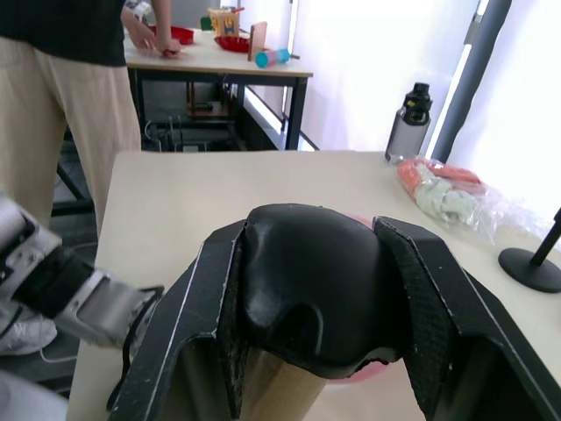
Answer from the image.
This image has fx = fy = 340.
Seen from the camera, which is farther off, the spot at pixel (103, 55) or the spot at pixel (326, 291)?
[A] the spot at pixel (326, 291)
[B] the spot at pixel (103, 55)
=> B
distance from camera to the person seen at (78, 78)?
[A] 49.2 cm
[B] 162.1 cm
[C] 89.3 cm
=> C
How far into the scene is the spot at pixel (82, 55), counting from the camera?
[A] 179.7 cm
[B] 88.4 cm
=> B
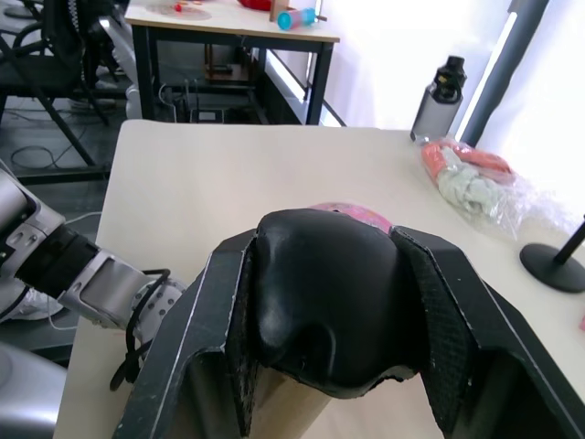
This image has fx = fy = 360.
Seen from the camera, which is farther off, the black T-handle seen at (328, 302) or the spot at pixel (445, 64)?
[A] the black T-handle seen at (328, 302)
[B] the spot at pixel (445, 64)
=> B
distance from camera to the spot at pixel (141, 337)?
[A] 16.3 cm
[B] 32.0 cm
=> B
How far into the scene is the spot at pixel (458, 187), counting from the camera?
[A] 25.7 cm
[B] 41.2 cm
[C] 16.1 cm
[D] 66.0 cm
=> D
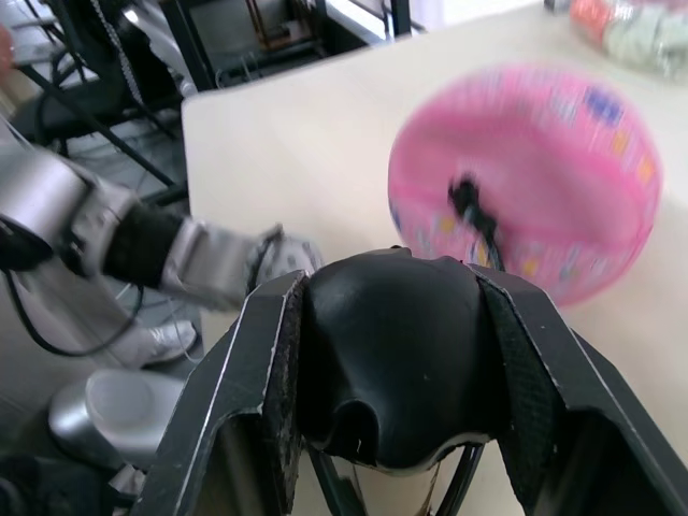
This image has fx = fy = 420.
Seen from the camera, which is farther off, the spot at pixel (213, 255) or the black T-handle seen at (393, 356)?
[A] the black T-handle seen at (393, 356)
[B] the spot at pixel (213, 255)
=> B
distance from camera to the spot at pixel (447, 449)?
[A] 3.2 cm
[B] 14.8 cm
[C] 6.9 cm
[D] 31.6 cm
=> C
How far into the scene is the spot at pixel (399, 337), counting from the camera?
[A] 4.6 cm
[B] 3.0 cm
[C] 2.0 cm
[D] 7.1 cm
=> D
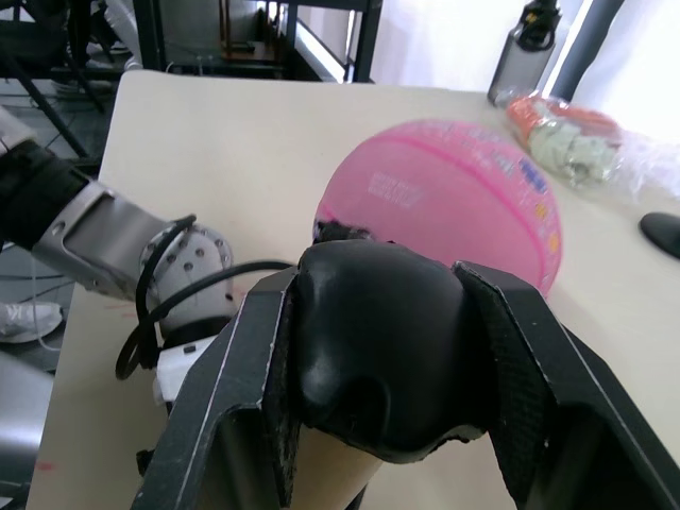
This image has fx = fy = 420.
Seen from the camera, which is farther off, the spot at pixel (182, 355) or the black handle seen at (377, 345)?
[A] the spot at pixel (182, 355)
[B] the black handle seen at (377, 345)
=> A
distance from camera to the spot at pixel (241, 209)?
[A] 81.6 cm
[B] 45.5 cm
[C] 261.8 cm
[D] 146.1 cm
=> B
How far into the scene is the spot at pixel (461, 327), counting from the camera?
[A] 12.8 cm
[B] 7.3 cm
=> B
